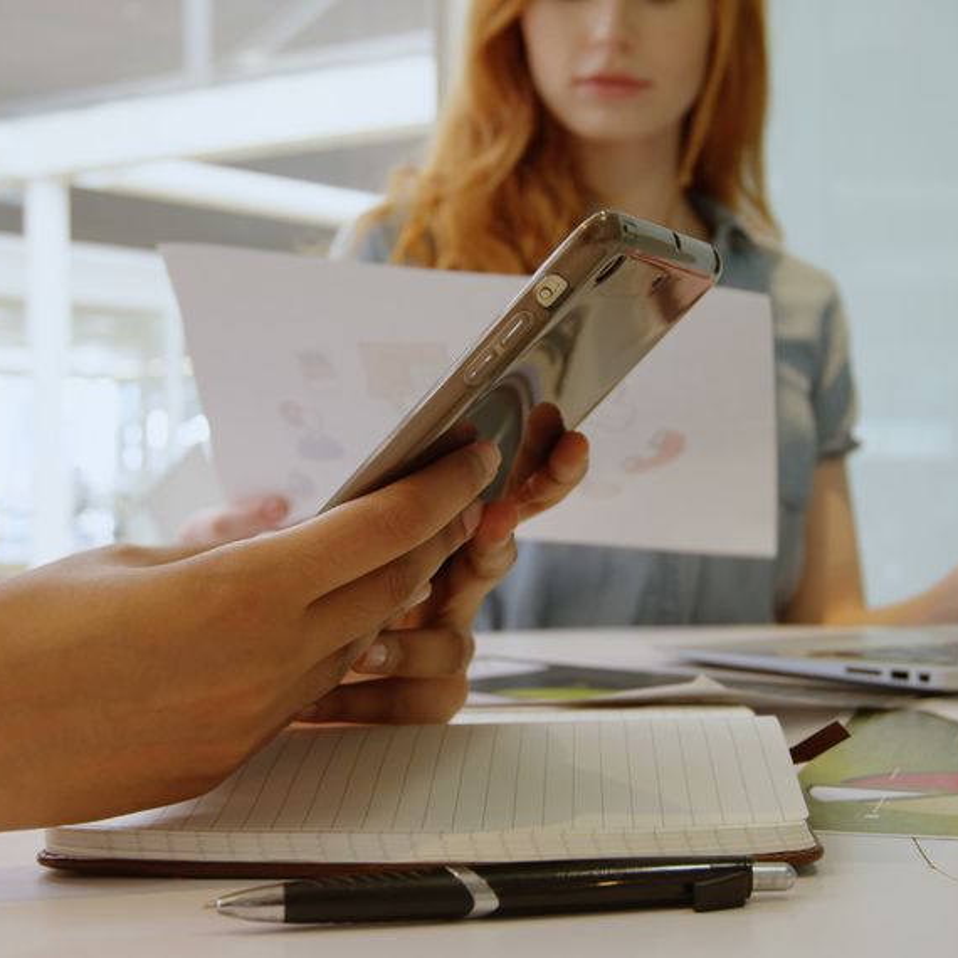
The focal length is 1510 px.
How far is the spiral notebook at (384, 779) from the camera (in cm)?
52.1
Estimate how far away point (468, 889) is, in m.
0.443
